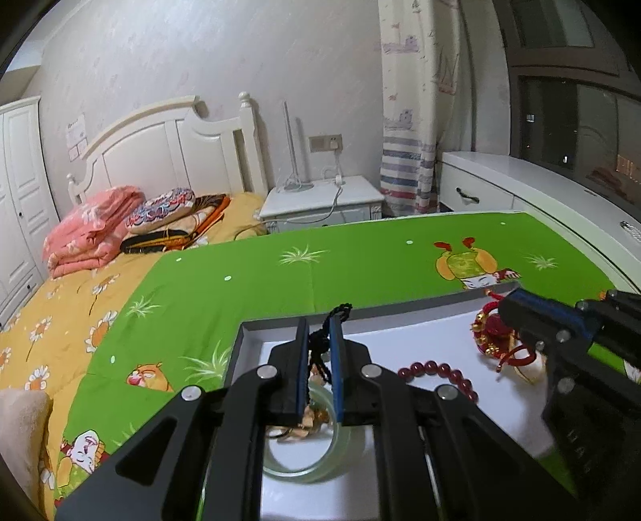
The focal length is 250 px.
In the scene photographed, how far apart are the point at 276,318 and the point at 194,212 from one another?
1.002 metres

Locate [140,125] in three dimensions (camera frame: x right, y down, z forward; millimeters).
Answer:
(-1032, -796, 978)

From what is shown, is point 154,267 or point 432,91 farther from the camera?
point 432,91

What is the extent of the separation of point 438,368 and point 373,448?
0.082 meters

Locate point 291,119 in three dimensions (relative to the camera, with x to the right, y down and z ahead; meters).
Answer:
(-0.149, -0.751, 1.126)

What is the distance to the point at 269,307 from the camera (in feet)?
0.910

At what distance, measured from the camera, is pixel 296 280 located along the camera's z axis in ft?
1.035

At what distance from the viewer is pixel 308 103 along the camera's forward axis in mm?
1085

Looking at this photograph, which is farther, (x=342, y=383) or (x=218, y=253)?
(x=218, y=253)

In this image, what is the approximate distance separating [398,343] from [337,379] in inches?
5.84

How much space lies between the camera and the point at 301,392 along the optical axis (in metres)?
0.075

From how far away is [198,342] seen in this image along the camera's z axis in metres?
0.239

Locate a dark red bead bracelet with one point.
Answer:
(440, 374)

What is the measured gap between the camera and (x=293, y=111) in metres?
1.101

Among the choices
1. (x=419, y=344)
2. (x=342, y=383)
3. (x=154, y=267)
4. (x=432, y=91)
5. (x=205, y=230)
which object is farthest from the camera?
(x=205, y=230)

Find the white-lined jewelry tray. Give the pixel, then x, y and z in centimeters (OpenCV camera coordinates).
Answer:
(405,316), at (8.0, 4.9, 21.8)

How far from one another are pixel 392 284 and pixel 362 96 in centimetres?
120.4

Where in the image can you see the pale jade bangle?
(317, 466)

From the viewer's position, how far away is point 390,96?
0.866 metres

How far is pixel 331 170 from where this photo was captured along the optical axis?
4.253 ft
